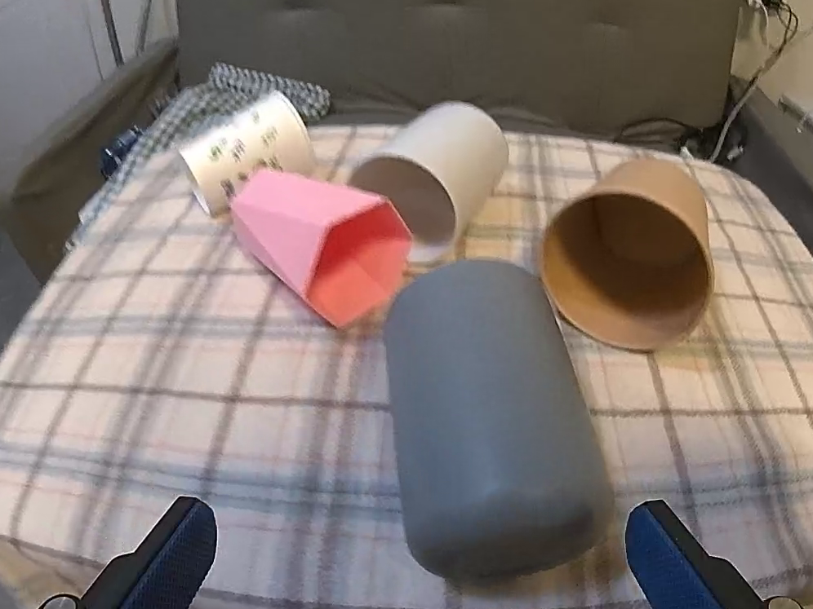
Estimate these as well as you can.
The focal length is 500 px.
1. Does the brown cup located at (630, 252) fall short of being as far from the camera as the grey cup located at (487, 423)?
No
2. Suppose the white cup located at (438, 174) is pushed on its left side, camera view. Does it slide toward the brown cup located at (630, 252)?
Yes
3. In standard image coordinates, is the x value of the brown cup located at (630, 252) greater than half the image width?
Yes
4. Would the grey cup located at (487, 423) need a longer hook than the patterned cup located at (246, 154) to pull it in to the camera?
No
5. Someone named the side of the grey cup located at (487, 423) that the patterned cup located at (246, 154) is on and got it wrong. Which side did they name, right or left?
Right
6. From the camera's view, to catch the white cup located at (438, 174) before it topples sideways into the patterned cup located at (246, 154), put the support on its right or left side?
Left
